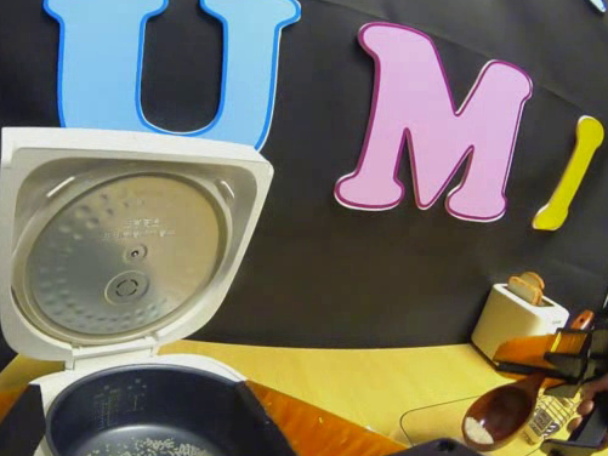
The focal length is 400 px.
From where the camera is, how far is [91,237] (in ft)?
0.870

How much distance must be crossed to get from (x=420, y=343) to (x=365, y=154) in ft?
1.633

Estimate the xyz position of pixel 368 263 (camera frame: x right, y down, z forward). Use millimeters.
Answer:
(111, 66, 652)

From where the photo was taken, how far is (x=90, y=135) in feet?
0.762

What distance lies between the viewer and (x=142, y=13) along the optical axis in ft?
1.266

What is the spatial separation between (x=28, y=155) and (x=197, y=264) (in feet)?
0.683

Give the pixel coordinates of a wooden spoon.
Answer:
(500, 414)

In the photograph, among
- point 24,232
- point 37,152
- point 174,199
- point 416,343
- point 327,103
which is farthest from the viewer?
point 416,343

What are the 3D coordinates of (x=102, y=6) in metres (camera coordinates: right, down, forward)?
(-0.217, -0.320, 0.365)

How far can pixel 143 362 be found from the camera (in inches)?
14.26

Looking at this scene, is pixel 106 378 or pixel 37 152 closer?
pixel 37 152

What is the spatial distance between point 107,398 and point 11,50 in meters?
0.505

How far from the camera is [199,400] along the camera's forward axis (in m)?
0.371

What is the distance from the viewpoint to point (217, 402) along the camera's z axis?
36.7 centimetres

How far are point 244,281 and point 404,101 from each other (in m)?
0.392

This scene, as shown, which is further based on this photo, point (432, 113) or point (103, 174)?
point (432, 113)

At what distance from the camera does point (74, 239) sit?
25.5 centimetres

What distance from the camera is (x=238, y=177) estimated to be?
335 mm
